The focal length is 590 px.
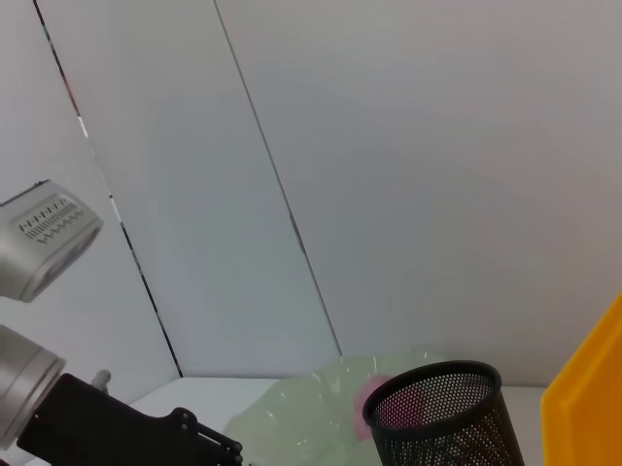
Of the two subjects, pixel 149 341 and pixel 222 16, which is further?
pixel 149 341

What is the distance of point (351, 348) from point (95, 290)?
1.512 ft

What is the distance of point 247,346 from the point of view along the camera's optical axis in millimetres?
842

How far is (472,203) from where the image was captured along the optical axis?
520 millimetres

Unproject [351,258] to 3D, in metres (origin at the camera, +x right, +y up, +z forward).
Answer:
(0.037, -0.027, 0.644)

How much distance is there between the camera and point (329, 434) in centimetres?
55.9

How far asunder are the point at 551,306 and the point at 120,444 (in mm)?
354

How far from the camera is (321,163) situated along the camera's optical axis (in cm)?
62.7

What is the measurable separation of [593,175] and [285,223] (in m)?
0.354

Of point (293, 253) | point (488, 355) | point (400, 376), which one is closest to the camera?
point (400, 376)

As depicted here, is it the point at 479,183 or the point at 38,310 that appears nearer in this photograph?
the point at 479,183

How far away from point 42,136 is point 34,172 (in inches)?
2.28

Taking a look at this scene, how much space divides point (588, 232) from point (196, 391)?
2.071 feet

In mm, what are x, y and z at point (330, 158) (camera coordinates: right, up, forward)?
(14, 79, 615)

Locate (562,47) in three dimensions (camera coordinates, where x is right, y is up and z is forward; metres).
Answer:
(0.177, 0.135, 0.429)

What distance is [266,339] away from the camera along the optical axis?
804 millimetres

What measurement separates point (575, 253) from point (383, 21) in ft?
0.837

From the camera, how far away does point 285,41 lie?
1.981 ft

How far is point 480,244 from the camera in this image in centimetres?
52.9

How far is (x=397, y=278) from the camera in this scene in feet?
1.996

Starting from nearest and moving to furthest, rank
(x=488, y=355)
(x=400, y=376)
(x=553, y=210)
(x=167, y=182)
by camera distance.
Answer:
(x=400, y=376) < (x=553, y=210) < (x=488, y=355) < (x=167, y=182)

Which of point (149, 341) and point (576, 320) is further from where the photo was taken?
point (149, 341)

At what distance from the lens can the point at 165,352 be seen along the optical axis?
1000 mm
